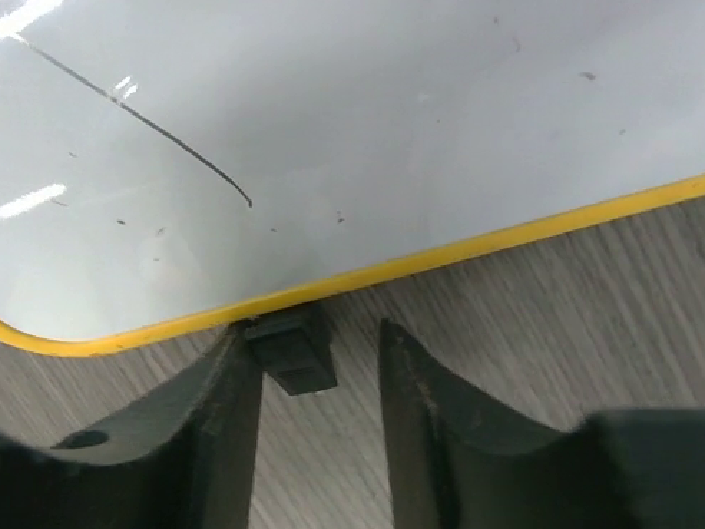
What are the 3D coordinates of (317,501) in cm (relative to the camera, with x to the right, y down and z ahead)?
(-1.1, 7.2, 16.9)

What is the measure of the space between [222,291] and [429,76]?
0.075m

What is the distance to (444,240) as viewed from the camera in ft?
0.467

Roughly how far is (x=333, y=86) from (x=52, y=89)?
0.070 m

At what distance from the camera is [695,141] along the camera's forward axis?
13.3cm

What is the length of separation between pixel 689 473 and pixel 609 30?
0.120 meters

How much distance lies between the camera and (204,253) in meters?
0.145

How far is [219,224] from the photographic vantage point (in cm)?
14.3

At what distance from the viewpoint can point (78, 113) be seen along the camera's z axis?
5.40 inches

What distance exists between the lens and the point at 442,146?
0.444 ft

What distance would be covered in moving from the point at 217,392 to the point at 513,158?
0.087 meters

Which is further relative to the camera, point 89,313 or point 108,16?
point 89,313

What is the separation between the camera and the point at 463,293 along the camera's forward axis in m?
0.150

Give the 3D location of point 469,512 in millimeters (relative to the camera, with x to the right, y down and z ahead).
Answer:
(13, 27, 61)

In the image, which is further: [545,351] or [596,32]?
[545,351]

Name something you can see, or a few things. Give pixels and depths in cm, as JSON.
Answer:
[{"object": "whiteboard", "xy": [374, 95], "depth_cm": 13.2}]

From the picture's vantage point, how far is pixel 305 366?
137 millimetres

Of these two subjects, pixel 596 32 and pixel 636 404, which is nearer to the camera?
pixel 596 32
